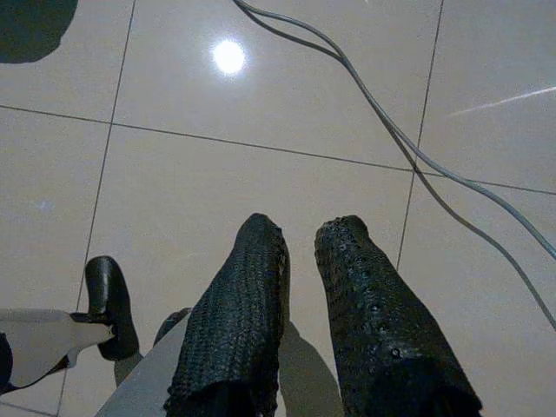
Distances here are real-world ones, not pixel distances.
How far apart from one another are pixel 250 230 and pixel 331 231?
2.0cm

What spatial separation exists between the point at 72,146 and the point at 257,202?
1.222 feet

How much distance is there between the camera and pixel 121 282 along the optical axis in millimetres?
625

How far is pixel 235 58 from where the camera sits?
644 millimetres

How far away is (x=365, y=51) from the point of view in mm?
626

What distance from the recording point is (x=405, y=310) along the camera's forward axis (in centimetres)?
6.1

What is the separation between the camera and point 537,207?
586 millimetres

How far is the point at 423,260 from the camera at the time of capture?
1.992 ft

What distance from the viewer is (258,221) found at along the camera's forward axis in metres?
0.09

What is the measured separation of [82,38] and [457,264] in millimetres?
812

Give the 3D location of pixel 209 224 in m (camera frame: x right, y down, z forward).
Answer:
(-0.119, 0.038, 0.627)

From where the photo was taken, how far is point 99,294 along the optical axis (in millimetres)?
607

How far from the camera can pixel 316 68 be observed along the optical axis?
63.0 centimetres

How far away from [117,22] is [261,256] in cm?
75.5

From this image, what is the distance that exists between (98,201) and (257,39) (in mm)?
421

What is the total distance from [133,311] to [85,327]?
124 millimetres

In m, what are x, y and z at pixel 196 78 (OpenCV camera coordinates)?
(-0.147, -0.231, 0.646)

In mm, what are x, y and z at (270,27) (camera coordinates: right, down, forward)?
(-10, -324, 640)
